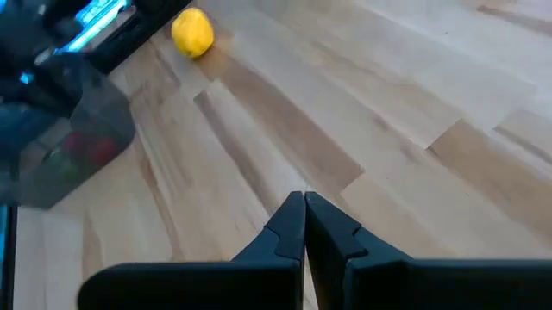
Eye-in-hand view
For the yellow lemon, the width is 5.9 cm.
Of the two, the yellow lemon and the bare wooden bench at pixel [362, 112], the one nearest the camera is the bare wooden bench.
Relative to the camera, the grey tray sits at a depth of 34.7 cm.
